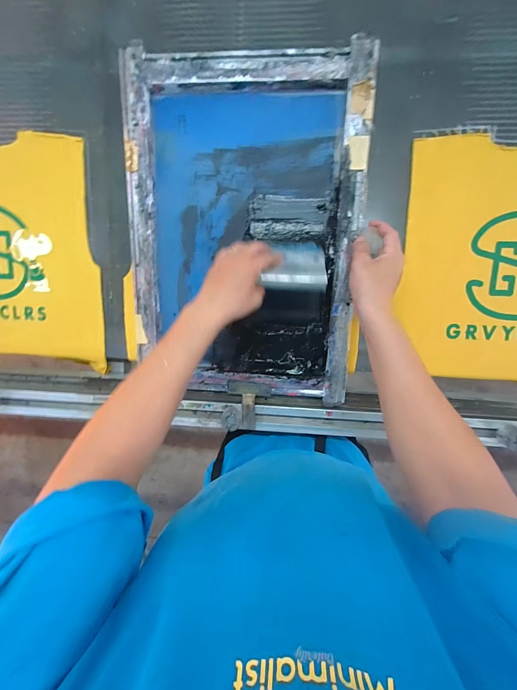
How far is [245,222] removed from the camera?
50.8cm

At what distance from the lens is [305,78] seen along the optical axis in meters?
0.436

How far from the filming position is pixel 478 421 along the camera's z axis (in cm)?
52.6

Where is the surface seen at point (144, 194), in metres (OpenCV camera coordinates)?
(-0.197, -0.260, 0.489)

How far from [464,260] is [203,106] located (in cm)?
52.7

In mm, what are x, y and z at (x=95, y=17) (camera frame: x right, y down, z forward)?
(-290, -581, 503)

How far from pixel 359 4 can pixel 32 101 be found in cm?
60.6

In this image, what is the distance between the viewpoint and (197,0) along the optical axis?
497 mm

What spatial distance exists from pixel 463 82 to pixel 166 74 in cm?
49.1

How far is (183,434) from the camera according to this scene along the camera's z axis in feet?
4.875

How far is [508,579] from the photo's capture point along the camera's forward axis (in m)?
0.212

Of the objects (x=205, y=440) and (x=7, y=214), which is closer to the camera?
(x=7, y=214)

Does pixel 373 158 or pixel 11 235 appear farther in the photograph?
pixel 11 235

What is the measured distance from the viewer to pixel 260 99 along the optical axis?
481 millimetres

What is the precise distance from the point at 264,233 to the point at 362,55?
0.286 m

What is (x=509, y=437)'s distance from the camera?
50.1 centimetres

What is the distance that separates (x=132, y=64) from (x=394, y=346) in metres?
0.597

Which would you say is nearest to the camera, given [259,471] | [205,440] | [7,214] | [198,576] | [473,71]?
[198,576]

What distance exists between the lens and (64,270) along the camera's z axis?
1.857 feet

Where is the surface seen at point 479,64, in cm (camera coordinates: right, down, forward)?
(36.7, -46.5, 46.9)

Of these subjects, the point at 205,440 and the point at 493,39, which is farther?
the point at 205,440

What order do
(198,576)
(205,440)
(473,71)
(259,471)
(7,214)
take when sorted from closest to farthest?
(198,576) → (259,471) → (473,71) → (7,214) → (205,440)

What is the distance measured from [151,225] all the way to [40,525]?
456 millimetres
